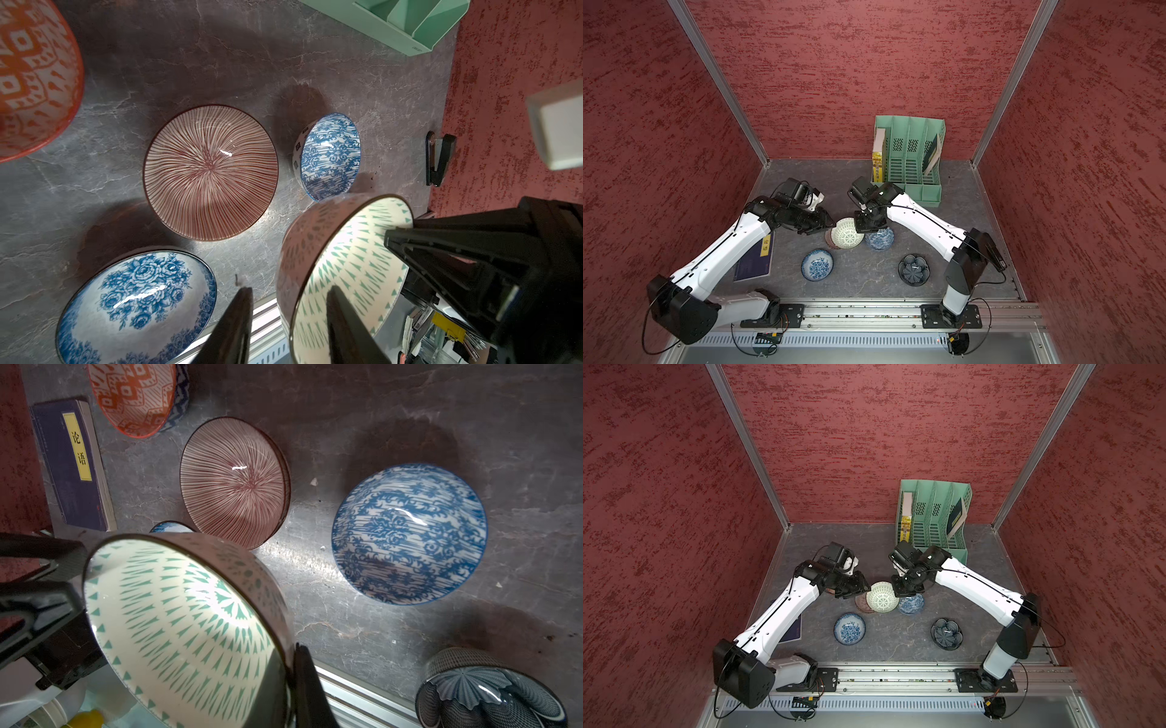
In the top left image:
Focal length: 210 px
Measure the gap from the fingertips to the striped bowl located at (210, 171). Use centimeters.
16.2 cm
